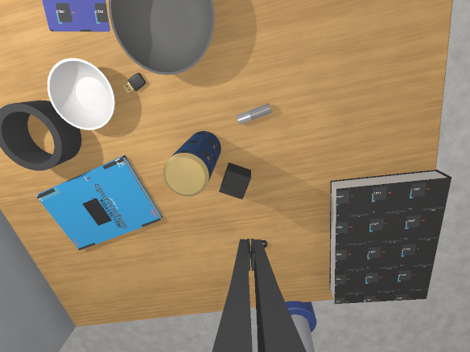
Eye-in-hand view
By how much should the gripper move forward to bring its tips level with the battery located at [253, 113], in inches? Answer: About 10.8 in.
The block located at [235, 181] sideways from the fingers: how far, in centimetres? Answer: 1.4 cm to the left.
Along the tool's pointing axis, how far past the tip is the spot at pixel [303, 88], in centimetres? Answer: About 28.5 cm.
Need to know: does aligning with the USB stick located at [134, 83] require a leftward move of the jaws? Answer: Yes.
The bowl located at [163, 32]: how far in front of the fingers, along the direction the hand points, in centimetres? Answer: About 28.3 cm.
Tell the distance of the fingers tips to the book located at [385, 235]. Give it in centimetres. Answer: About 37.4 cm.
